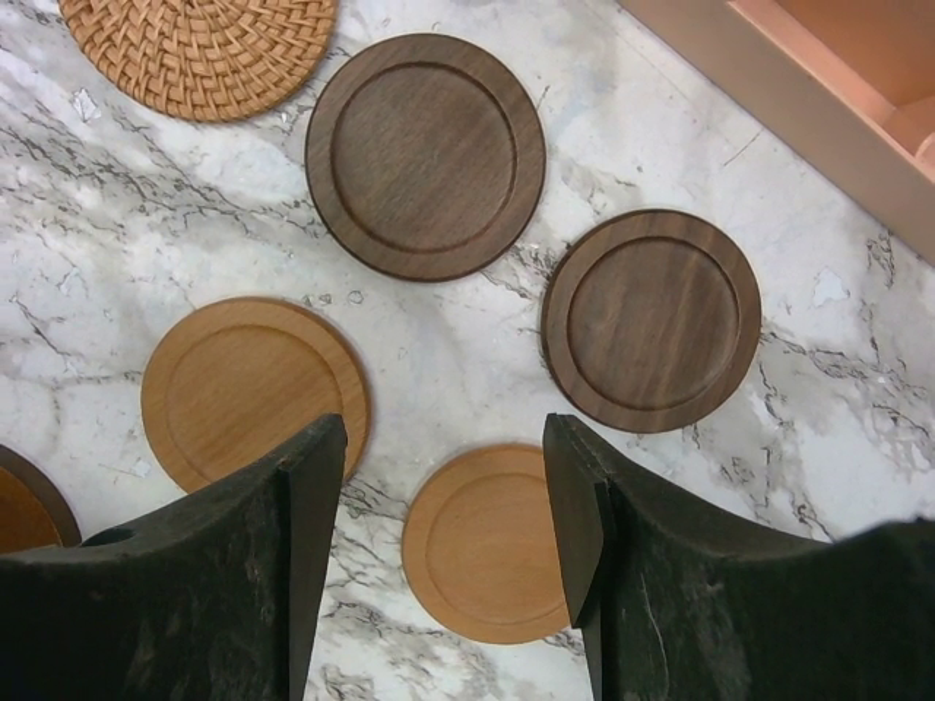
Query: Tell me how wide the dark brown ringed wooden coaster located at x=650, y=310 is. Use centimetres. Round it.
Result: 9 cm
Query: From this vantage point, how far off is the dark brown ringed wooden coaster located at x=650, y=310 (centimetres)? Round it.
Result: 23 cm
